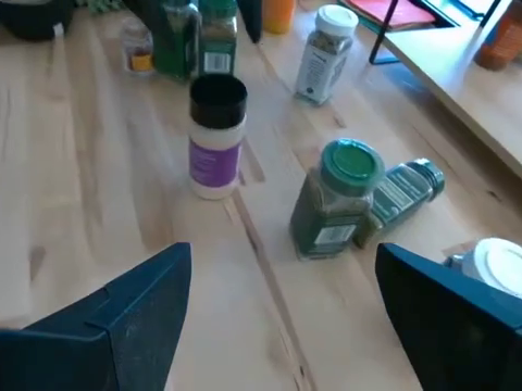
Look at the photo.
Hey, could you tell me where the purple label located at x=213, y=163 sits relative to the gripper camera? Give me x, y, z in centimetres, with the axes defined as x forward, y left, z up.

30.2, 3.3, 2.9

